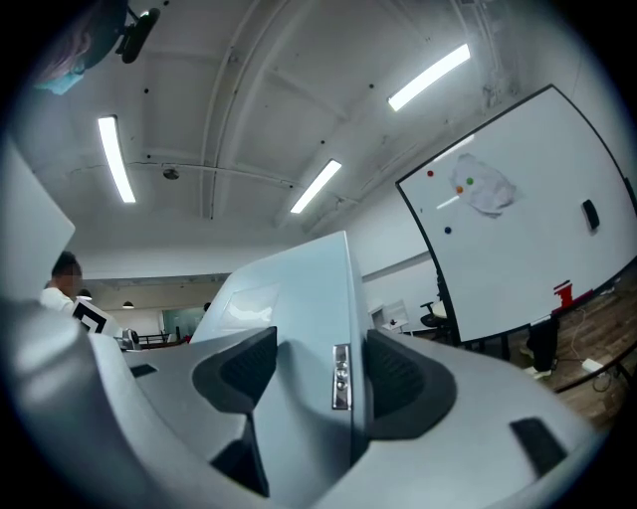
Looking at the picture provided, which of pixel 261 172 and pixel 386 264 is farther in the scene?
pixel 386 264

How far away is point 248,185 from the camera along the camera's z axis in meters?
2.520

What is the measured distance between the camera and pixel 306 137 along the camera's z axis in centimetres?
195.0

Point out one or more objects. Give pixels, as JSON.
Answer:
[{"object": "whiteboard", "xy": [517, 230]}, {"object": "small metal clip", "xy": [342, 378]}]

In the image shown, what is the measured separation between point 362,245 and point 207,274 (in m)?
3.339

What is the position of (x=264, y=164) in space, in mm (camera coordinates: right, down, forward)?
(-951, -1509, 2216)

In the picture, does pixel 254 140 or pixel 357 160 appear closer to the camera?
pixel 254 140

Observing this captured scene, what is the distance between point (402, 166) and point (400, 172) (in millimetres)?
128

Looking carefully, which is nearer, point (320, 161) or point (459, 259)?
point (459, 259)

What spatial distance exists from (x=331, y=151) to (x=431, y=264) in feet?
8.827

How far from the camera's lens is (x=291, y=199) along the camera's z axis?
10.257 feet

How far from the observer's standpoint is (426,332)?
2.393m

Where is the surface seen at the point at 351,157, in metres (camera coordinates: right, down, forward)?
(0.561, -1.761, 2.428)

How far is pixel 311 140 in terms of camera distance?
2.016 metres

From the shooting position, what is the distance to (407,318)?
2.363 meters

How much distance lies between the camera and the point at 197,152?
1578mm

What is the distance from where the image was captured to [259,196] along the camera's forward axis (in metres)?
2.862

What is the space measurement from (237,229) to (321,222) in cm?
212.0
